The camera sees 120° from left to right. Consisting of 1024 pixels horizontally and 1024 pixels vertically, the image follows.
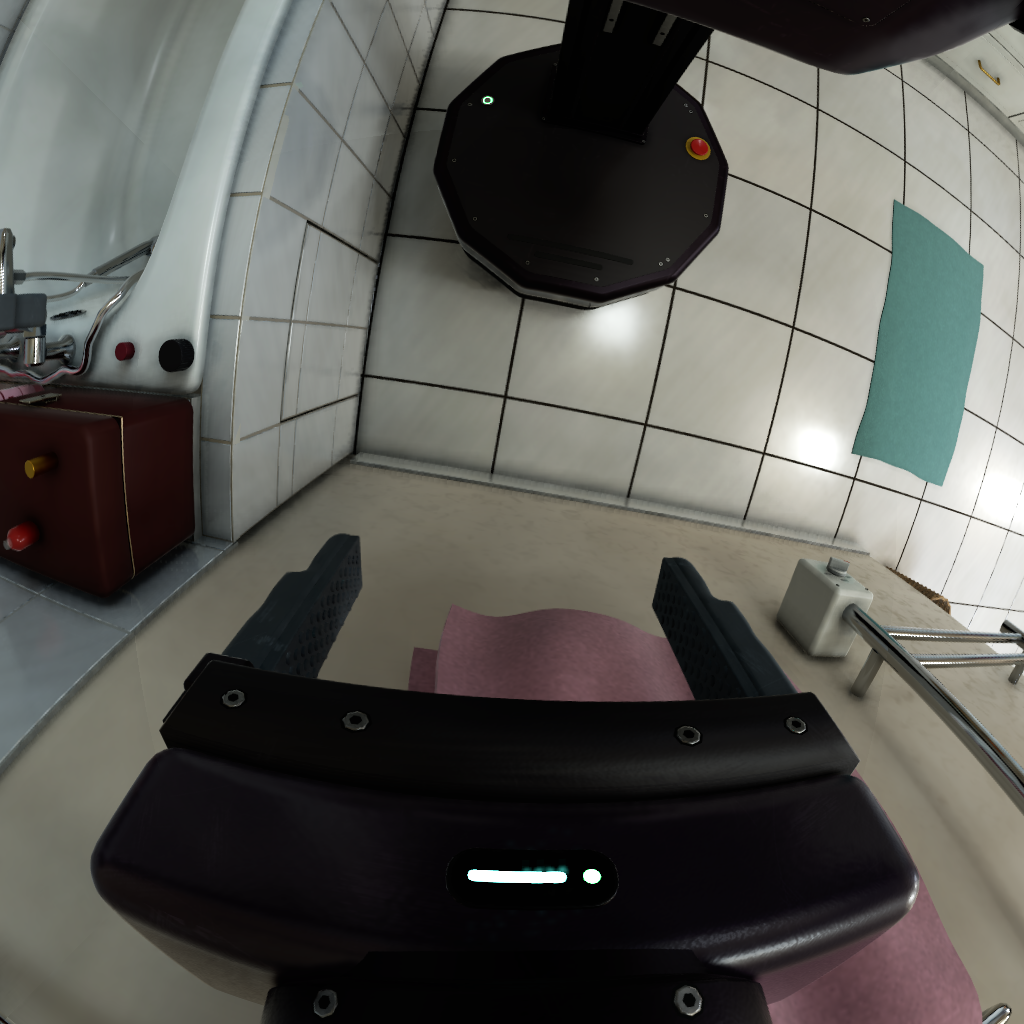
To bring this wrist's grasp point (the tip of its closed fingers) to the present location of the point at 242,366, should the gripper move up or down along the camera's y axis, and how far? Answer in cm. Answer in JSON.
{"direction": "up", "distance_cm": 19.6}

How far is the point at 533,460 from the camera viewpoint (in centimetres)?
110.2

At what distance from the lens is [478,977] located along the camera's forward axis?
1.15 inches

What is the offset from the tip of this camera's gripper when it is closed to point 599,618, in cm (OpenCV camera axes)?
(6.9, 6.3, 21.0)

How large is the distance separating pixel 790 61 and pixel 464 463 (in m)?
1.407

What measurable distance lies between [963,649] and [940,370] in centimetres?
87.2

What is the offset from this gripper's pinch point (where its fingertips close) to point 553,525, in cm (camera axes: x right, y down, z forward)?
(7.5, 0.4, 71.9)

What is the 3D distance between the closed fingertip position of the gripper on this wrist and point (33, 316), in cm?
31.8

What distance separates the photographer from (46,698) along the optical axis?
0.805ft

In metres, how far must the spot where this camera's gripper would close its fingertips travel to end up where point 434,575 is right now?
0.471

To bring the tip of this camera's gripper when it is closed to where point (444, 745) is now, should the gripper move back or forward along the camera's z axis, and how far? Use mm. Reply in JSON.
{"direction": "back", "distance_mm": 99}

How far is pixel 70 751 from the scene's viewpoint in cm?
22.3

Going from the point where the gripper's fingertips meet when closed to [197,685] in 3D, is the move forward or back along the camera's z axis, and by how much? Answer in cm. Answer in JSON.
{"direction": "back", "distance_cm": 9.7}

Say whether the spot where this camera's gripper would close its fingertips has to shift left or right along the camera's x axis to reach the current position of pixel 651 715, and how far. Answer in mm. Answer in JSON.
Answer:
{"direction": "right", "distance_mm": 23}

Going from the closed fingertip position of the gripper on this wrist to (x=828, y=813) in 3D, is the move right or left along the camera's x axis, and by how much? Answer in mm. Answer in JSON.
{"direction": "right", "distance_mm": 44}

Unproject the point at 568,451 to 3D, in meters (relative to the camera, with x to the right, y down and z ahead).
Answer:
(0.128, -0.137, 1.095)

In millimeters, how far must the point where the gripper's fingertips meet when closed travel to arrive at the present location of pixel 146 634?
421

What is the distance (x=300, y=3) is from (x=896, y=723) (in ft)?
3.816

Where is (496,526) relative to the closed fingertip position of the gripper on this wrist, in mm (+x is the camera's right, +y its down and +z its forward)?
(-26, 4, 663)

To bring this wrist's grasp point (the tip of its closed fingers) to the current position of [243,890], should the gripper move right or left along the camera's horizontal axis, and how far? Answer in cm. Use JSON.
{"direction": "left", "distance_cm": 2.8}
